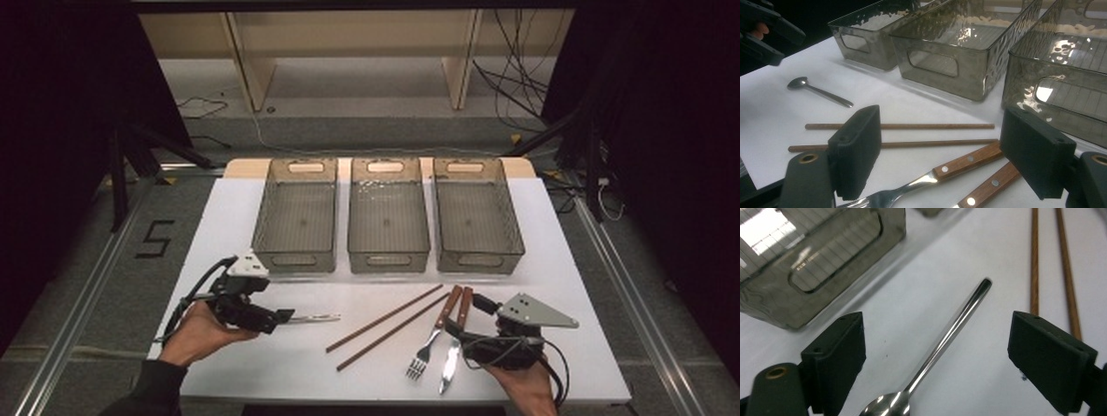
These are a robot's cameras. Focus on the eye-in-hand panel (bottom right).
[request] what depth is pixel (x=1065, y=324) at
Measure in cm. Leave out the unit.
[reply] 18.9
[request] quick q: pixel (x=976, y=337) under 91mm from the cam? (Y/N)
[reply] N.
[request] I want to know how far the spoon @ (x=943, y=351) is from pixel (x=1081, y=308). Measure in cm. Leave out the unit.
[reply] 14.1
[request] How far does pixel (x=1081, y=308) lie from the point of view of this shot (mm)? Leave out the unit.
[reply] 195
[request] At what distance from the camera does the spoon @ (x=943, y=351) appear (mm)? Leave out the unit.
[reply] 177
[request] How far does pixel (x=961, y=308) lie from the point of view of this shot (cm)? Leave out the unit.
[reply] 19.1
